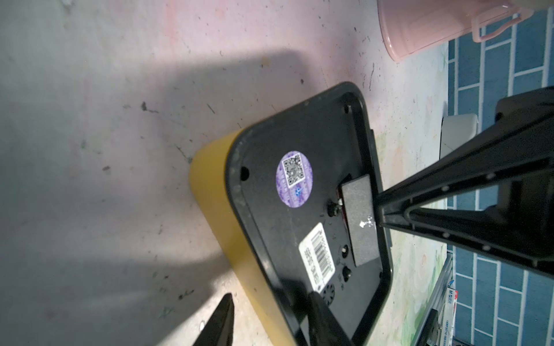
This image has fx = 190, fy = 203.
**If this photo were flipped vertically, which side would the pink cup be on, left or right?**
Right

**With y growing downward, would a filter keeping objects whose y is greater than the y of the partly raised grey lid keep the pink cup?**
No

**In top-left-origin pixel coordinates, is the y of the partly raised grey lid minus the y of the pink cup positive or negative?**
Positive

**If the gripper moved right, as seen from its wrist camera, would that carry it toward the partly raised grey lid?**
Yes

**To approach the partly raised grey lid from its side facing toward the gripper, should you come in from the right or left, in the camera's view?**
Left

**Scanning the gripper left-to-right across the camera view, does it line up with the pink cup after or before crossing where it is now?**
After

